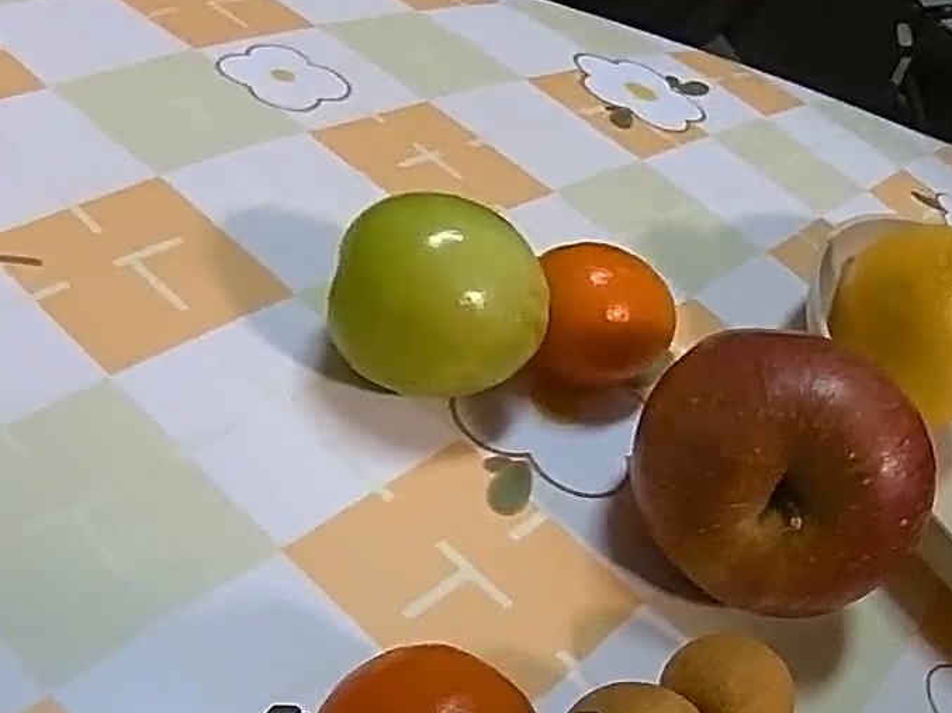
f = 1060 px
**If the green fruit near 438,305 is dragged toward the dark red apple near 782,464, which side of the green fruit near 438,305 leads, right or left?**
right

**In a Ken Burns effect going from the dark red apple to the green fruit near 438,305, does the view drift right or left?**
left

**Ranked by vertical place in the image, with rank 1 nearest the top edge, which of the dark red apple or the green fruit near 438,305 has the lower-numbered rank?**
the green fruit

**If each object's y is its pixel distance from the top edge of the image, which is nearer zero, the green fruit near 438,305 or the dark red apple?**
the green fruit

